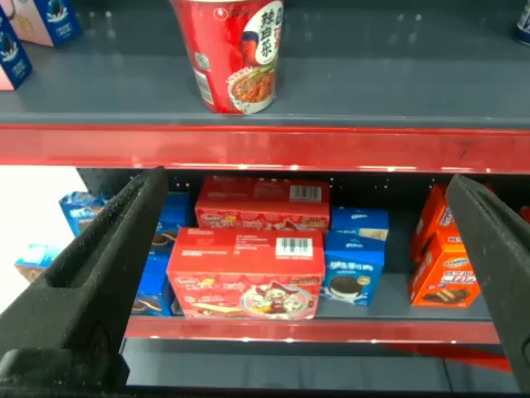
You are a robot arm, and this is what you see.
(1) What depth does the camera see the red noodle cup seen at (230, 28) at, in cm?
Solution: Its depth is about 27.7 cm.
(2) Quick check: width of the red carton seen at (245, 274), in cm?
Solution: Maybe 14.5 cm.
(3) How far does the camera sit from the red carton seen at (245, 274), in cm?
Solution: It's 51.7 cm away.
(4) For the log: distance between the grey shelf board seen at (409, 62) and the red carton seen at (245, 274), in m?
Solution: roughly 0.343 m
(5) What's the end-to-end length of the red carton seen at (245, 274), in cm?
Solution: Probably 22.2 cm.
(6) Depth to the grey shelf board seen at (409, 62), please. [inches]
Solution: It's 16.0 in away.
